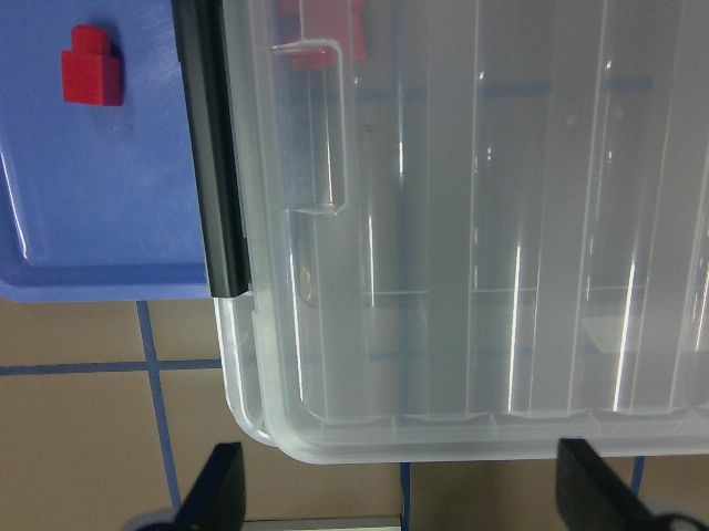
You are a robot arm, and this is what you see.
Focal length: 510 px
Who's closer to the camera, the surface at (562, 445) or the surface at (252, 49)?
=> The surface at (562, 445)
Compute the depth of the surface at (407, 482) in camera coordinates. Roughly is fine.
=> 52cm
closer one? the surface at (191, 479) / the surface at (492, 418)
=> The surface at (492, 418)
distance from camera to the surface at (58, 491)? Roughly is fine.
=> 52cm
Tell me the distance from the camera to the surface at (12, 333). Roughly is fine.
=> 47cm
